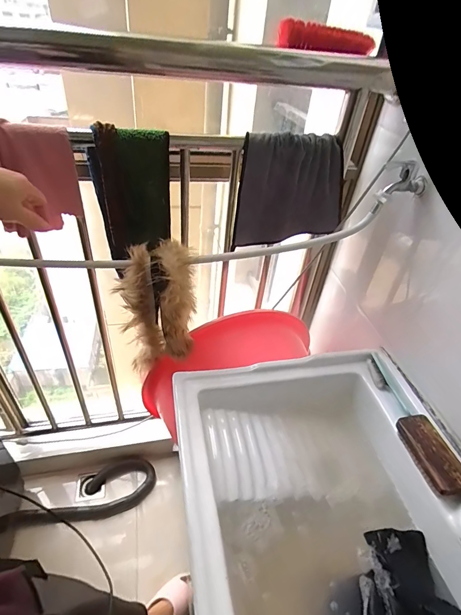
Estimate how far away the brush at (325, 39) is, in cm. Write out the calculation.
Edge pixels: (277, 31), (375, 43)
Actual size across the line of sight: about 19.3 cm
Size in the image = sqrt((375 - 277)^2 + (43 - 31)^2) = 99 px
Focal length: about 340 px
Depth = focal length * actual size / size in the image = 340 * 19.3 / 99 = 66.3 cm
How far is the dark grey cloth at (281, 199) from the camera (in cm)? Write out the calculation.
Edge pixels: (276, 132), (276, 243)
Actual size across the line of sight: about 26.7 cm
Size in the image = 243 - 132 = 111 px
Depth = focal length * actual size / size in the image = 340 * 26.7 / 111 = 81.8 cm
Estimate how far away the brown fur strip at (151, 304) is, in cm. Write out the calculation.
Edge pixels: (140, 243), (145, 375)
Actual size across the line of sight: about 31.2 cm
Size in the image = sqrt((145 - 140)^2 + (375 - 243)^2) = 132 px
Depth = focal length * actual size / size in the image = 340 * 31.2 / 132 = 80.4 cm
